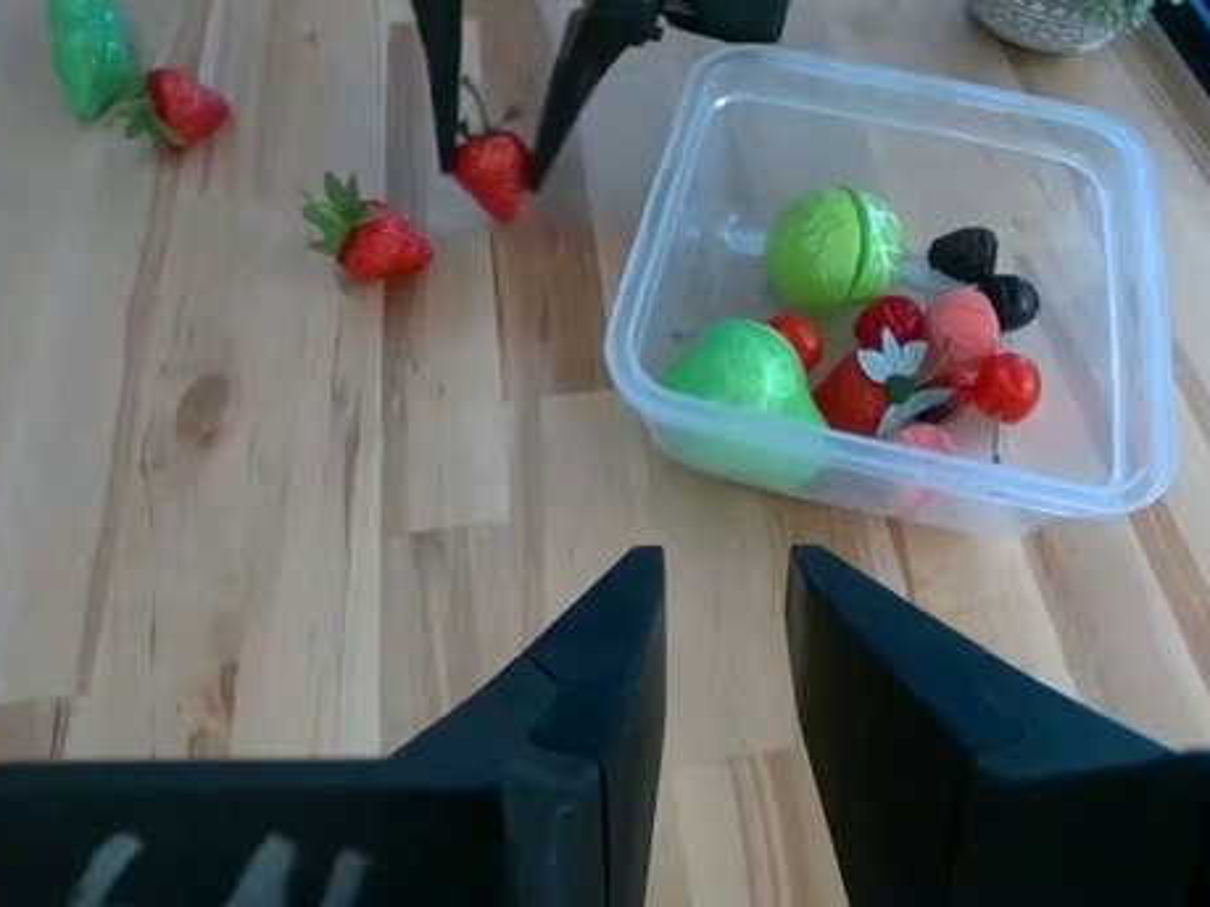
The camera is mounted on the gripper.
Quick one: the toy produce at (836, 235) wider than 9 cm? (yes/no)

no

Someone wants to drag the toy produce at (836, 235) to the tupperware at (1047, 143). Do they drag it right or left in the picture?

right

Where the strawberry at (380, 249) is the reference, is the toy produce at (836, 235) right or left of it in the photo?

right

